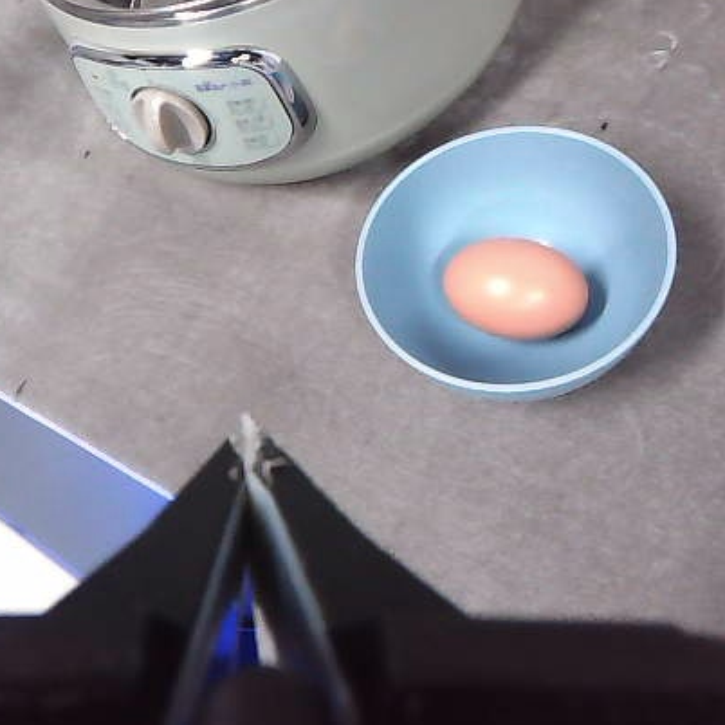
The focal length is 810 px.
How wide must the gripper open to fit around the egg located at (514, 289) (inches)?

About 2.2in

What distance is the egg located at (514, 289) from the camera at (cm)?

About 33.2cm

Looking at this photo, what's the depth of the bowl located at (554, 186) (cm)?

About 35.4cm

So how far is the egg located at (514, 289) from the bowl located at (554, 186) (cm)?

About 5.6cm

